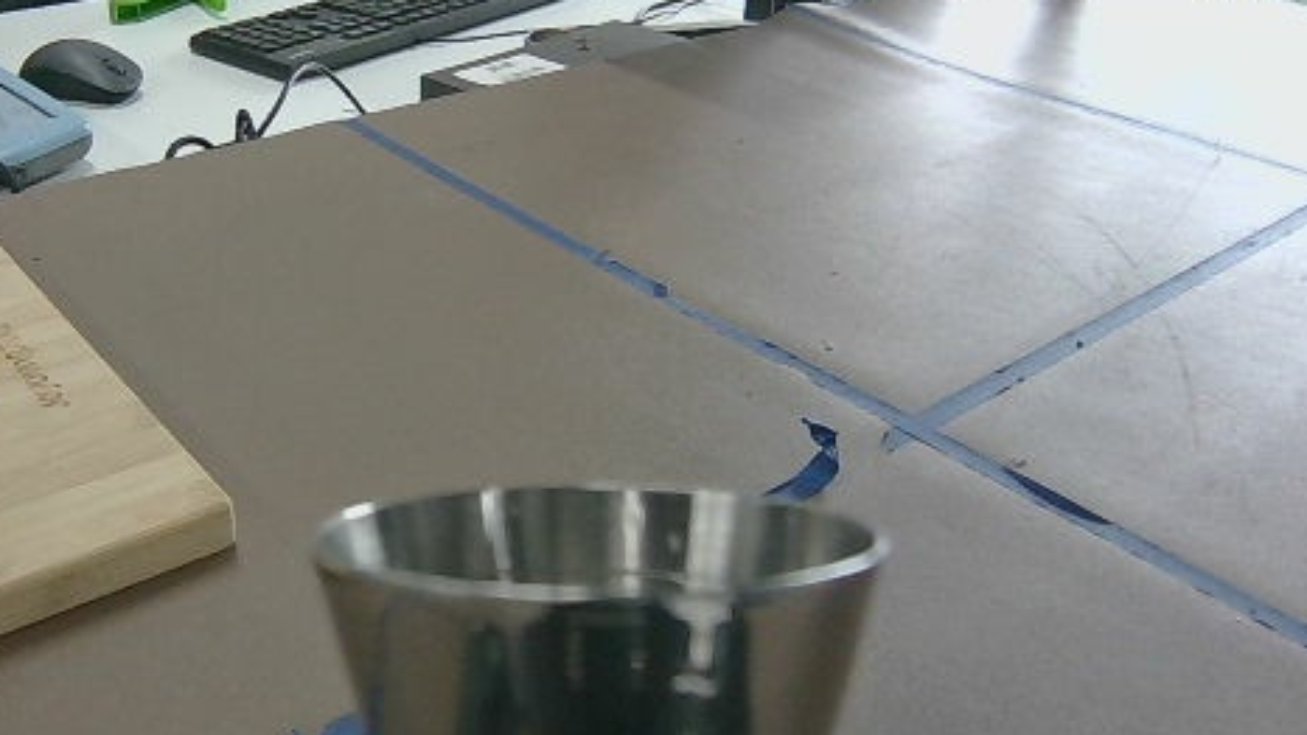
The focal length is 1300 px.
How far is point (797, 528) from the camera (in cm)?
15.3
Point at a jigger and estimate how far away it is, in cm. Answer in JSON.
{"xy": [601, 671], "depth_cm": 9.9}
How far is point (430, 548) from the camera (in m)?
0.15
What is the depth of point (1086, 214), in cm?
67.6
